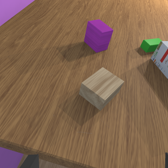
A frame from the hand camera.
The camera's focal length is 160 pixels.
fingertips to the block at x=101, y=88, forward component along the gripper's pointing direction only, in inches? 5.4 in
